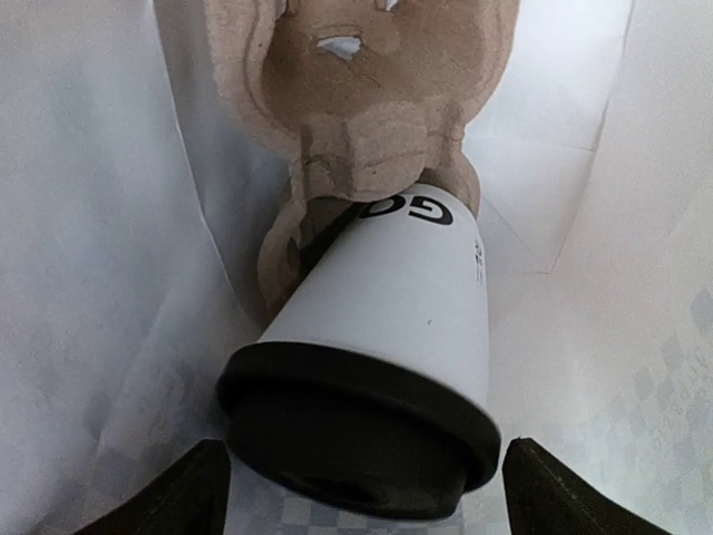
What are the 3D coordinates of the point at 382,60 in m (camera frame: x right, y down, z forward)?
(0.008, -0.082, 0.136)

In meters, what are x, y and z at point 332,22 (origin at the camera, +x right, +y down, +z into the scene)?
(-0.012, -0.095, 0.128)

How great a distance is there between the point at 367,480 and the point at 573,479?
4.7 centimetres

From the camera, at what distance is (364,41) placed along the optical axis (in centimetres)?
13.6

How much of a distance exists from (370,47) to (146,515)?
6.60 inches

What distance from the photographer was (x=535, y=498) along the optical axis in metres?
0.076

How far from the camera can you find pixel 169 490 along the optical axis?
0.217ft

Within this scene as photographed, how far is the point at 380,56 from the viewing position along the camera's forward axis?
0.137 metres

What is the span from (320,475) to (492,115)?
200 millimetres

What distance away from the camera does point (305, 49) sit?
132 mm

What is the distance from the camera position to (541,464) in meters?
0.075

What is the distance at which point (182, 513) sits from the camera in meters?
0.068

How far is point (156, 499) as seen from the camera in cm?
6.2

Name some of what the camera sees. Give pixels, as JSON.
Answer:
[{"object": "brown moulded carrier", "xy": [358, 89]}, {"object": "lidded coffee cup", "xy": [390, 300]}]
